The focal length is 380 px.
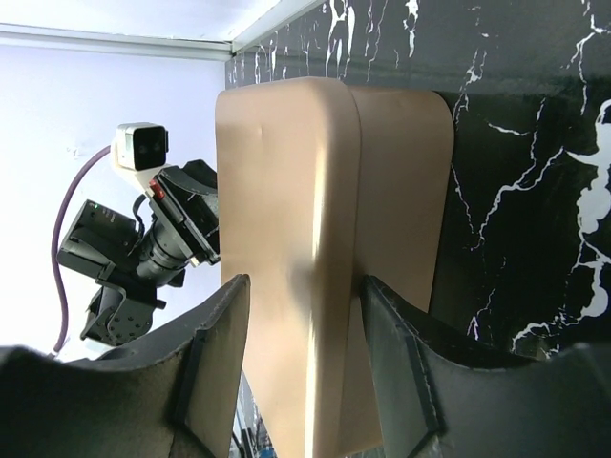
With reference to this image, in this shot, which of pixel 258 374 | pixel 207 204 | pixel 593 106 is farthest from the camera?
pixel 207 204

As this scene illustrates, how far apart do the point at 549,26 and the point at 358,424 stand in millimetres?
156

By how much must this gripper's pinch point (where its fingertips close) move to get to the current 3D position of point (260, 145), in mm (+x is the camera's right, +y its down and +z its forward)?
(-21, -59, 21)

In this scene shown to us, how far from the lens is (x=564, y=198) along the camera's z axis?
0.352 feet

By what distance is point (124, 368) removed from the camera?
54 millimetres

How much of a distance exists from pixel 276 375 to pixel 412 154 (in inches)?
4.58

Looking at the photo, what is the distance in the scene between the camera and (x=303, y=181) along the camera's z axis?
0.430 ft

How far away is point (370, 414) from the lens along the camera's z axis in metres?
0.16

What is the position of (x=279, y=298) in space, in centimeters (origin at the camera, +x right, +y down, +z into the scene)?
(-1.3, 2.8, 16.3)

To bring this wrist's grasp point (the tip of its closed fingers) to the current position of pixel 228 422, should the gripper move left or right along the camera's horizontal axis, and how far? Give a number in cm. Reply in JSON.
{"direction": "left", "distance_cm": 2.2}

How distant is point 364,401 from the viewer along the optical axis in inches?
6.01

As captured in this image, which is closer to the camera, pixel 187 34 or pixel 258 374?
pixel 258 374

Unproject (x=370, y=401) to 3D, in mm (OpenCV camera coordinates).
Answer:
(26, 70, 155)

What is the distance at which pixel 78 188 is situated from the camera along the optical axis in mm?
719

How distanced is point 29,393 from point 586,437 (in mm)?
54

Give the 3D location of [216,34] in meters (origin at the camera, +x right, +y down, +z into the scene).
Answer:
(-0.158, -0.337, 0.631)

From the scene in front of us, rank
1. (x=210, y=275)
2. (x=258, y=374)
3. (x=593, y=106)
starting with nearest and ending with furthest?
(x=593, y=106), (x=258, y=374), (x=210, y=275)

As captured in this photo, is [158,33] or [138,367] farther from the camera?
[158,33]

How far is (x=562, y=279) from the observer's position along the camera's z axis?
0.11 meters

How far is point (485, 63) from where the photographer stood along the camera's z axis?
130mm

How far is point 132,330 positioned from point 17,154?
48.2 centimetres

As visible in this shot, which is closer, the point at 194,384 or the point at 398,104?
the point at 194,384

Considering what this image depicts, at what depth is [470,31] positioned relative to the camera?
0.446 feet

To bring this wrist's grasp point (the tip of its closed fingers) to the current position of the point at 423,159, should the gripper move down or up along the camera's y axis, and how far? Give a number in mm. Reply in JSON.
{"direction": "up", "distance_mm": 47}

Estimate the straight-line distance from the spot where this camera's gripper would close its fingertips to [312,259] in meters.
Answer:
0.02

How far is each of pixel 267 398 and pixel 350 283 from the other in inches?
3.75

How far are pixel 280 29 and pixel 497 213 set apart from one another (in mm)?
317
